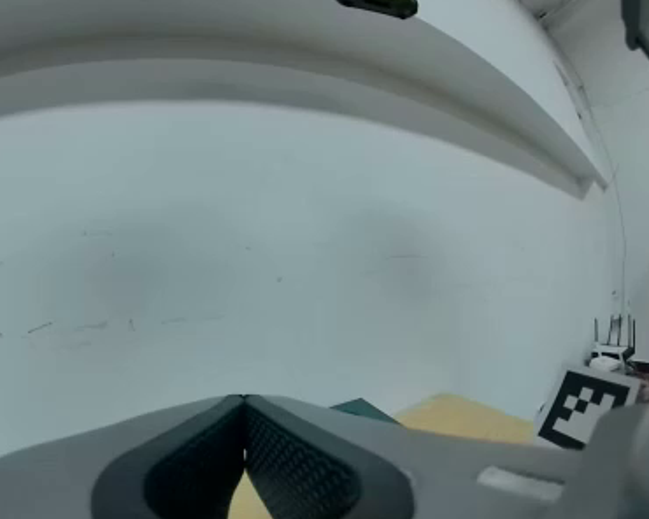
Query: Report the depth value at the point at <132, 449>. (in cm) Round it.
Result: 5 centimeters
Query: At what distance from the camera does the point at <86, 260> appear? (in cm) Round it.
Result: 27 centimeters
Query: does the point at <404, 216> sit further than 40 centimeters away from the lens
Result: Yep
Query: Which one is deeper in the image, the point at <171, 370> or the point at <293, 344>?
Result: The point at <293, 344>
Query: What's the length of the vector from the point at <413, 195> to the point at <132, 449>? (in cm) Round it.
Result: 62 centimeters
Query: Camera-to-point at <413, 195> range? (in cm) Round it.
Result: 59 centimeters
